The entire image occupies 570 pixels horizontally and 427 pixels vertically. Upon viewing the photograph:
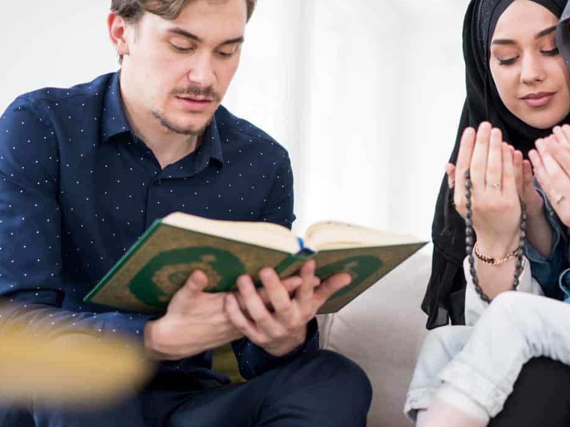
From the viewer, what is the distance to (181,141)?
5.49 ft

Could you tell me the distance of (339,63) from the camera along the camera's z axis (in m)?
4.59

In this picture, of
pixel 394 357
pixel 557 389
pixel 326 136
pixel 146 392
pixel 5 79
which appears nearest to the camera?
pixel 557 389

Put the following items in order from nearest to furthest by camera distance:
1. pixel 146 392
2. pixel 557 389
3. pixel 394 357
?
1. pixel 557 389
2. pixel 146 392
3. pixel 394 357

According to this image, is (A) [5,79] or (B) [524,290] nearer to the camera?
(B) [524,290]

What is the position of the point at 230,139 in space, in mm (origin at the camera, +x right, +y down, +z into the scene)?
(-103, -140, 1727)

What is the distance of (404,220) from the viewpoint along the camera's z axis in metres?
5.02

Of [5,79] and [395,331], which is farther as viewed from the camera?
[5,79]

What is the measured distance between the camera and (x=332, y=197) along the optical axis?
4.44 metres

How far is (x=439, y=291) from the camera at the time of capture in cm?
170

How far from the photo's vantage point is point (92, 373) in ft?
1.86

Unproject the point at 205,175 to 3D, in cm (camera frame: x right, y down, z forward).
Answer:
(-14, -7, 166)

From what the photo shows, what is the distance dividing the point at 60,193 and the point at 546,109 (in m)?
0.88

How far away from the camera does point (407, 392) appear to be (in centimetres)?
183

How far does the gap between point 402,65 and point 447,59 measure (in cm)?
29

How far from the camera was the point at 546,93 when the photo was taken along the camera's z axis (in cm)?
163

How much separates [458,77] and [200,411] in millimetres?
3820

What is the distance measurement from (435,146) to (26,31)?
2.73 m

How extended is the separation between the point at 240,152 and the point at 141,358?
19.4 inches

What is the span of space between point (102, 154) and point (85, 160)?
41 mm

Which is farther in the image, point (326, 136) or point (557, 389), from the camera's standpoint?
point (326, 136)

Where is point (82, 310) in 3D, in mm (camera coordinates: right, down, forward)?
(-341, 165, 1560)

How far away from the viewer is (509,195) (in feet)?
4.68
